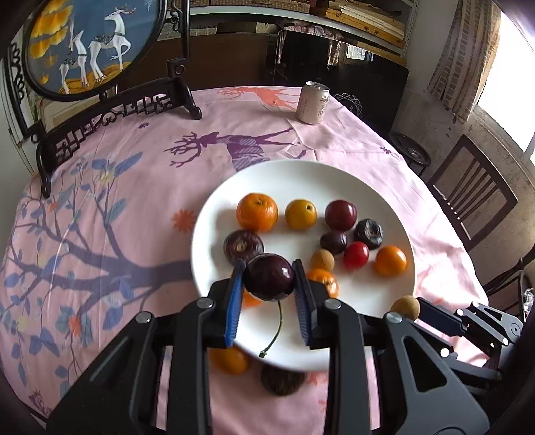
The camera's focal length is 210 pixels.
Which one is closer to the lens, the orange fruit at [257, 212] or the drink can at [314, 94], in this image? The orange fruit.
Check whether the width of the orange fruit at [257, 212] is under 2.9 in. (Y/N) Y.
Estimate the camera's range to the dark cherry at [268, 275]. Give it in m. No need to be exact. 0.10 m.
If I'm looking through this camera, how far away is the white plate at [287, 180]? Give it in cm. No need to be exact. 27 cm.
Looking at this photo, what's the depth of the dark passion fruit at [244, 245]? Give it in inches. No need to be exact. 8 in.
